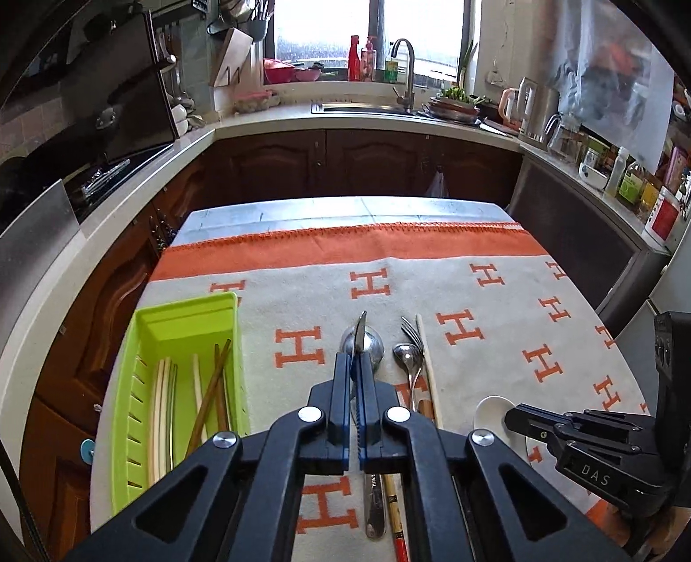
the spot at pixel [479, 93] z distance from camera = 1066 mm
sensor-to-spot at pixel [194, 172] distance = 600 mm
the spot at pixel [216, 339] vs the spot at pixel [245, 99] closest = the spot at pixel [216, 339]
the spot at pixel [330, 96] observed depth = 1087 mm
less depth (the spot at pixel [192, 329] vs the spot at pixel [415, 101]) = the spot at pixel [192, 329]
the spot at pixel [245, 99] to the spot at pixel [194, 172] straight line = 515 mm
